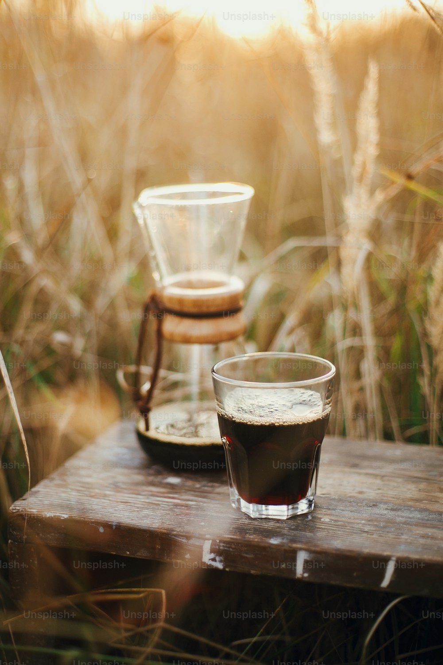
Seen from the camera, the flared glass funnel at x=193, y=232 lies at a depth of 25.3 in.
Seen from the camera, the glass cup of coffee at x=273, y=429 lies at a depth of 21.7 in.
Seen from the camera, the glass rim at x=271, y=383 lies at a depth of 20.7 in.
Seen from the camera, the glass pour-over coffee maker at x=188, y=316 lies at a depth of 24.3 in.
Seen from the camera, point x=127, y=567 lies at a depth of 25.1 in.
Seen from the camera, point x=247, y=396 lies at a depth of 22.2 in.
